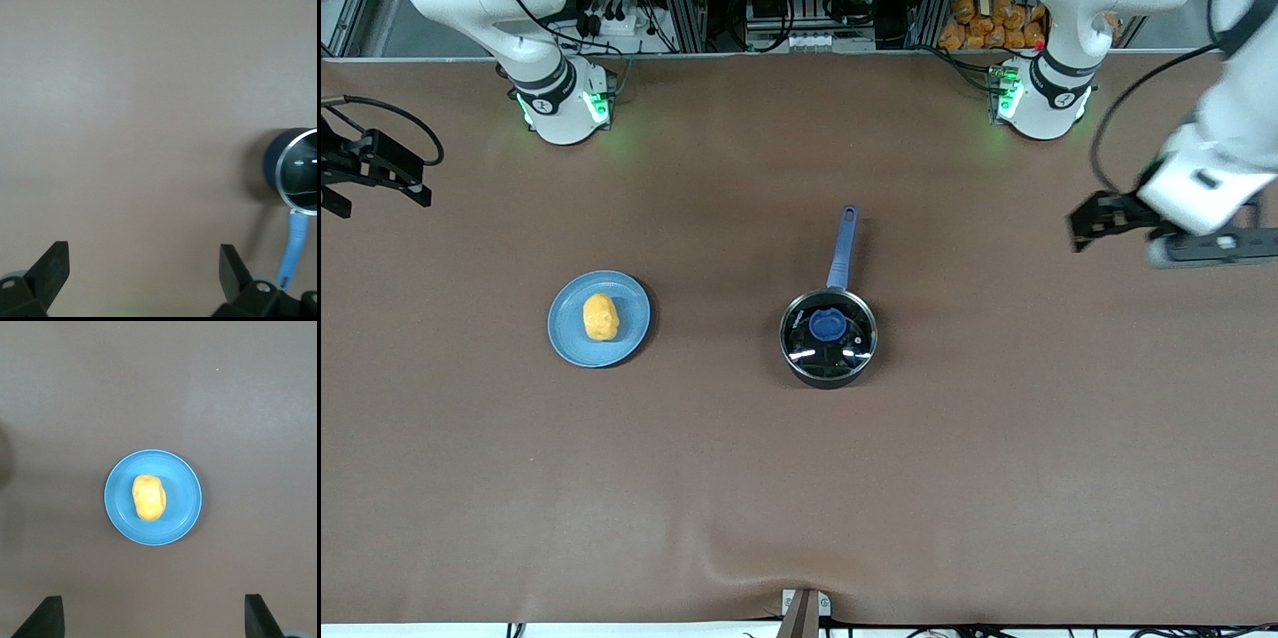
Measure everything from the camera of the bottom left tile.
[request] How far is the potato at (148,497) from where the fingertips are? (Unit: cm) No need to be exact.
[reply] 43
